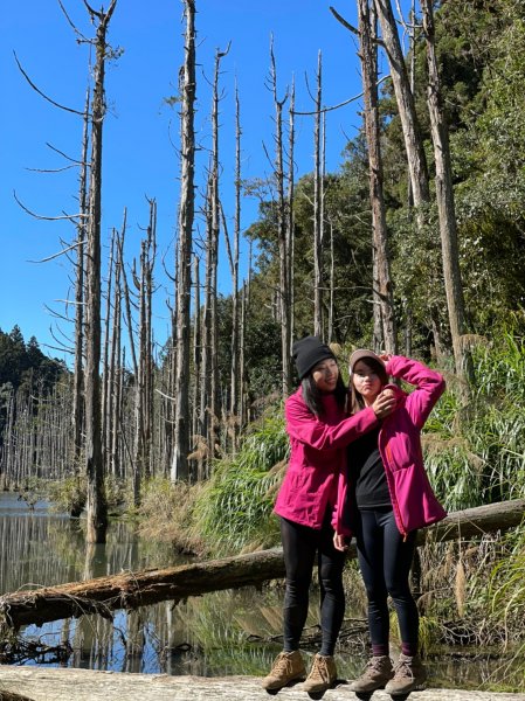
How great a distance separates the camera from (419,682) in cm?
337

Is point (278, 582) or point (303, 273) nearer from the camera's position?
point (278, 582)

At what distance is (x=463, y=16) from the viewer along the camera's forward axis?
60.5 feet

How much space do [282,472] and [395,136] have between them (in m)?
19.8

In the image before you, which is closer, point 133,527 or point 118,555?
point 118,555

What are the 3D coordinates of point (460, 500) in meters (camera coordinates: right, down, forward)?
(1.60, 1.22, 6.41)

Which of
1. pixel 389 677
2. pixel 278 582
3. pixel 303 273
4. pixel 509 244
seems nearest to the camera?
pixel 389 677

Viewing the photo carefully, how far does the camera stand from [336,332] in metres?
28.6

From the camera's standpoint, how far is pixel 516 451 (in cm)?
632

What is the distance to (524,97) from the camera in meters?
12.8

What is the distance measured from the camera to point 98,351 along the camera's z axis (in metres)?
14.4

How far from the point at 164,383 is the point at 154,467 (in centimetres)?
482

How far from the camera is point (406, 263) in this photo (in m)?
12.6

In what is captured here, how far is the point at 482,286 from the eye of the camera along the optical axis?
458 inches

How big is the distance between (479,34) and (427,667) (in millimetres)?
16449

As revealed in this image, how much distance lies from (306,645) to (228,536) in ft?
10.5

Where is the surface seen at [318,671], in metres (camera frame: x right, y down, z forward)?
(0.25, 1.43, 3.54)

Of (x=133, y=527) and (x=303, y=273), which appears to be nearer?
(x=133, y=527)

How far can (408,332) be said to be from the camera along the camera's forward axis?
16234 mm

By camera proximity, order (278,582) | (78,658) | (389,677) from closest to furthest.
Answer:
(389,677) → (78,658) → (278,582)

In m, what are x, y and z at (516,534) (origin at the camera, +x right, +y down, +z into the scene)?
(1.79, 1.30, 5.59)

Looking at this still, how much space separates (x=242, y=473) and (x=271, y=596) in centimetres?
163

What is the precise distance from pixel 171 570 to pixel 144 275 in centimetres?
1836
